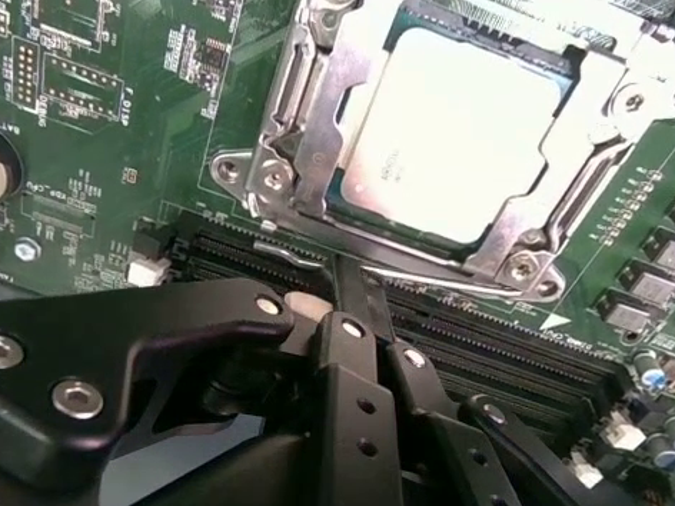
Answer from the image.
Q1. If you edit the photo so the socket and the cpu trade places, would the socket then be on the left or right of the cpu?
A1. right

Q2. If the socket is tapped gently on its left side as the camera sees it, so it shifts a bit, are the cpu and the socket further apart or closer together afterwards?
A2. closer together

